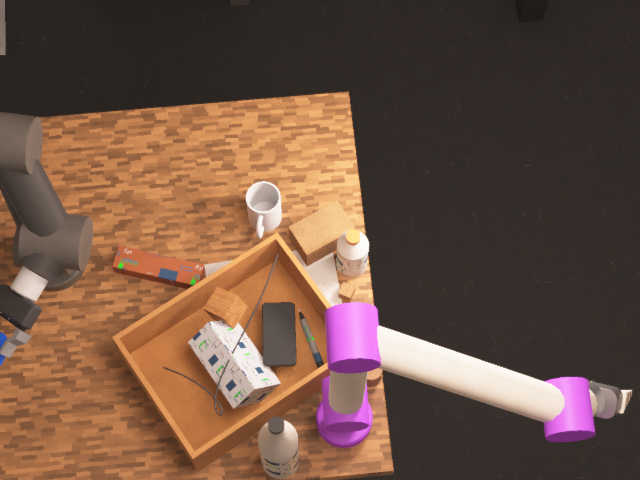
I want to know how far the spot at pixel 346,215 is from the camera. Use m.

around 2.70 m

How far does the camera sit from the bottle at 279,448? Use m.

around 2.37 m

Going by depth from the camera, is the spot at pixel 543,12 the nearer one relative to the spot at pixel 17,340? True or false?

false

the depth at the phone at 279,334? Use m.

around 2.62 m

